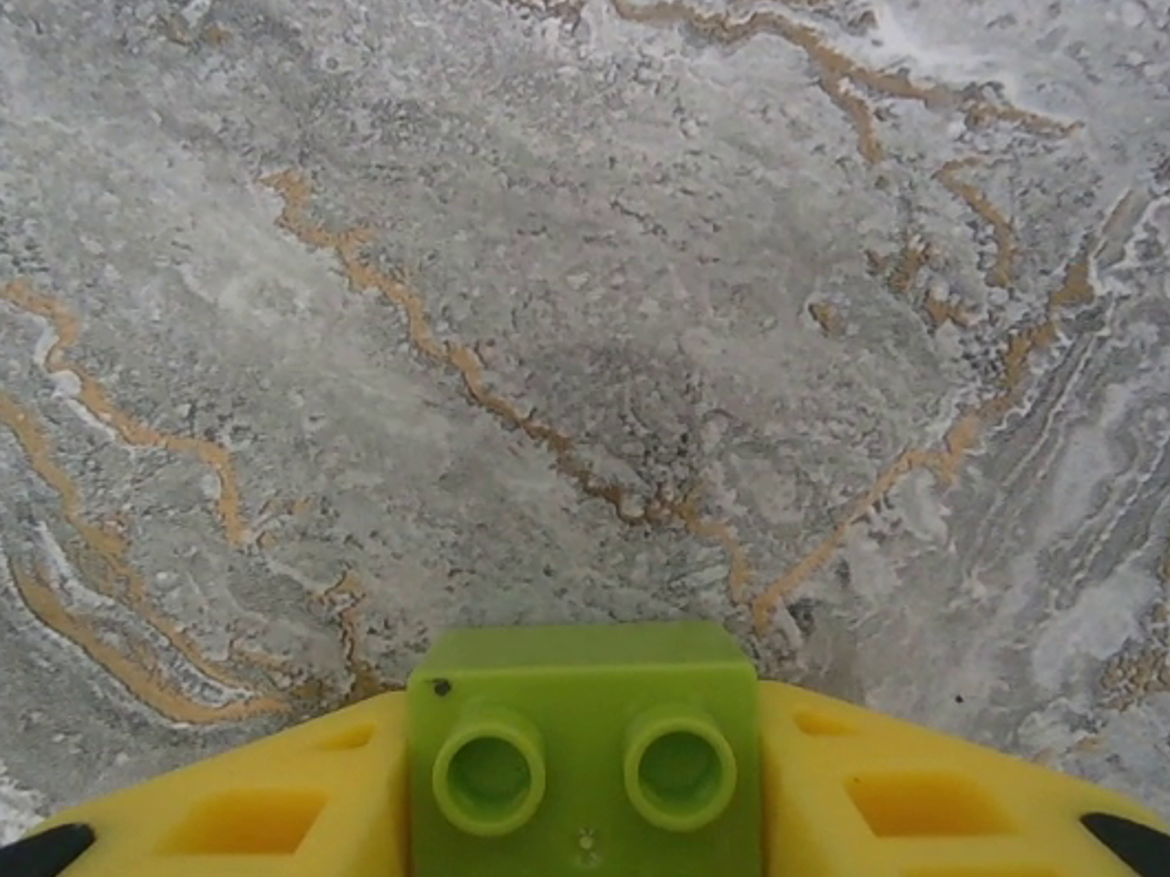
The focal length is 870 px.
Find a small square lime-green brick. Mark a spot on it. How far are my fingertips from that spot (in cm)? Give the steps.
Where the fingertips would meet: at (584, 727), depth ≈ 9.3 cm
Small square lime-green brick: at (583, 758), depth ≈ 7.8 cm
Forward = object depth − fingertip depth = 7.8 − 9.3 = -1.5 cm
Right of the fingertips ≈ 0.0 cm
Down from the fingertips ≈ -0.3 cm
Total distance = √(forward² + right² + down²) = √((-1.5)² + 0.0² + (-0.3)²) = 1.5 cm
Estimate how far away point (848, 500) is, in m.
0.098
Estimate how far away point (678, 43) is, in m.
0.100
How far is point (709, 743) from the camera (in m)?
0.078
